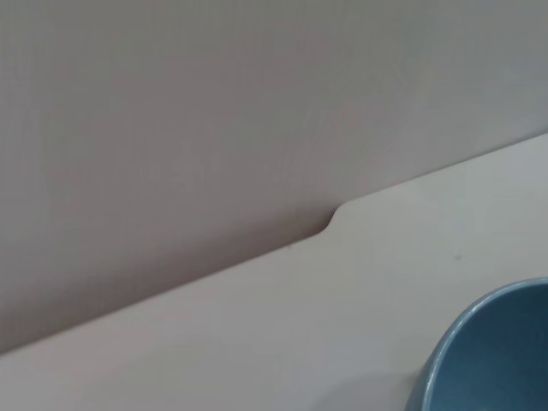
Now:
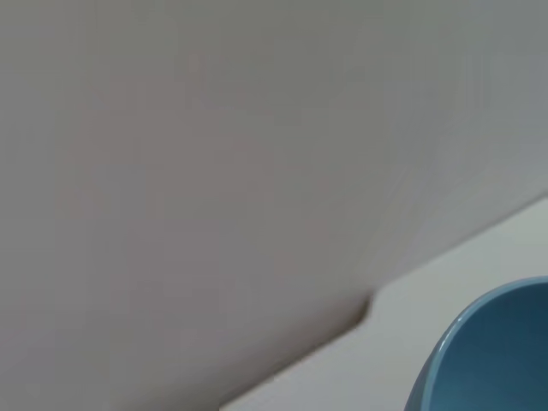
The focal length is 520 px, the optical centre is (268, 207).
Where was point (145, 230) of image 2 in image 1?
[95, 73]
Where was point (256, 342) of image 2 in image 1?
[208, 229]
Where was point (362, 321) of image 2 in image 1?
[321, 231]
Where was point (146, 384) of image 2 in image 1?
[89, 247]
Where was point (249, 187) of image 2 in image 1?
[213, 52]
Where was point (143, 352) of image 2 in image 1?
[87, 211]
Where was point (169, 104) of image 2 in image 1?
out of view
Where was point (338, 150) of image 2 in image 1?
[312, 33]
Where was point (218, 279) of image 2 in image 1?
[173, 150]
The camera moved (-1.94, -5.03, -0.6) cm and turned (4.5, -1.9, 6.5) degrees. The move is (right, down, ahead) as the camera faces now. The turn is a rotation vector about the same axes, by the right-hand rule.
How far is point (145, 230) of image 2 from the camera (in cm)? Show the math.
Same point in image 1: (95, 73)
Lens distortion: small
Without the rotation = (95, 73) rotated by (-4.5, 1.9, -6.5) degrees = (105, 136)
Shift in y = 136 - 230 = -94 px
Pixels from centre = 136 - 207 = -71 px
Depth = (focal length · move down - pixels from centre · move ahead) / shift = (520 · (-5.03) - (-71) · (-0.6)) / (-94) = (-2615.6 - 42.6) / (-94) = -2658.2 / (-94) = 28.3 cm
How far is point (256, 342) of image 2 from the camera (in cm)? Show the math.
Same point in image 1: (208, 229)
Lens distortion: small
Without the rotation = (208, 229) rotated by (-4.5, 1.9, -6.5) degrees = (230, 276)
Shift in y = 276 - 342 = -66 px
Pixels from centre = 276 - 207 = 69 px
Depth = (focal length · move down - pixels from centre · move ahead) / shift = (520 · (-5.03) - 69 · (-0.6)) / (-66) = (-2615.6 - (-41.4)) / (-66) = -2574.2 / (-66) = 39.0 cm
